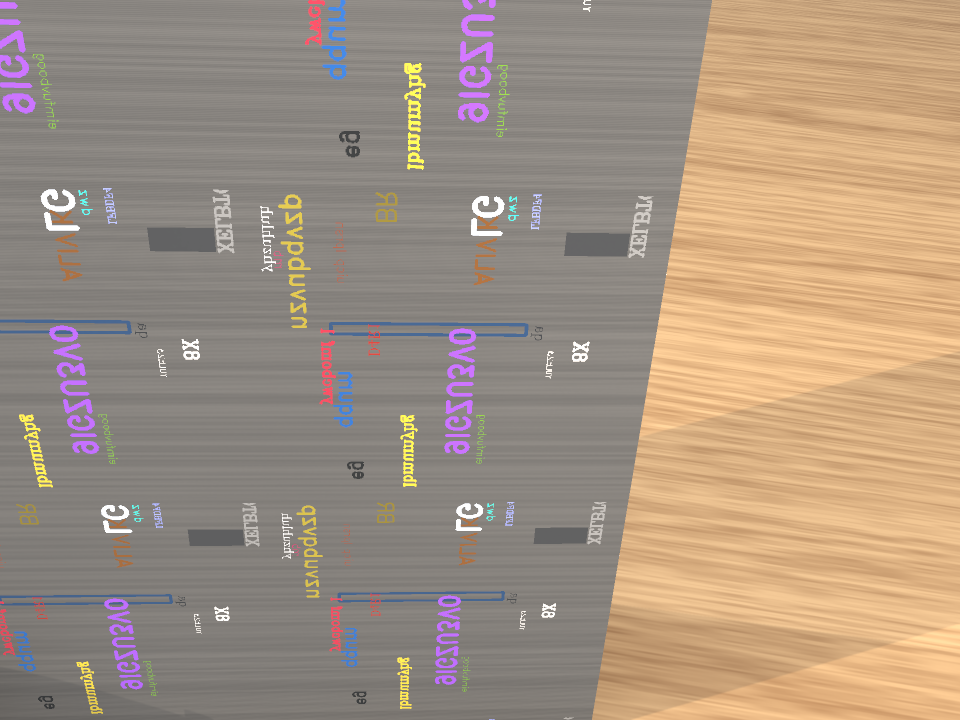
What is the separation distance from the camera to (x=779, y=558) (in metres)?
0.443

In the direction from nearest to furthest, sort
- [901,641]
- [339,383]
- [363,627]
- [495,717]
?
[339,383] → [363,627] → [495,717] → [901,641]

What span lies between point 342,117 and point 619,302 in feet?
0.254

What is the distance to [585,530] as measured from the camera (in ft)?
1.066

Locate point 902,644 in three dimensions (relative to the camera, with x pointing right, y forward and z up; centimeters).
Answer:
(14.4, 41.3, -9.7)

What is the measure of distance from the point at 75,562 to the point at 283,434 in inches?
2.84

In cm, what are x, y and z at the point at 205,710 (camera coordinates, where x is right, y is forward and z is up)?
(-8.2, 36.2, -10.5)

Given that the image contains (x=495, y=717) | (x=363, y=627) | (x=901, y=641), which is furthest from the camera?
(x=901, y=641)

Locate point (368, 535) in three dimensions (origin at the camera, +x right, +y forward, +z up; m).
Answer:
(-0.030, 0.321, -0.047)

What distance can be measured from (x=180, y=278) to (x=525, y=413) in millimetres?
89

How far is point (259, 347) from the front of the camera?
28.3 centimetres

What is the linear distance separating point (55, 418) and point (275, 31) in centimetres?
11.4

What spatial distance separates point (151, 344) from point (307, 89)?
0.075 m

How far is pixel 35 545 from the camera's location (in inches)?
12.47

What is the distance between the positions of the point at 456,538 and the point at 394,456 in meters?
0.034

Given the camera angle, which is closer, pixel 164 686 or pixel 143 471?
pixel 143 471

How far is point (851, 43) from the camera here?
845mm

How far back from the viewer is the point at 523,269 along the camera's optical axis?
10.77 inches

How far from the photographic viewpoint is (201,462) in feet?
0.993

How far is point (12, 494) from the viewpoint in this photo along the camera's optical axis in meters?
0.306

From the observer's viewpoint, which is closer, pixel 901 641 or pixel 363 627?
pixel 363 627

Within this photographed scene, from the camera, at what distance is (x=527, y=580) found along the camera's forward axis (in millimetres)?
335
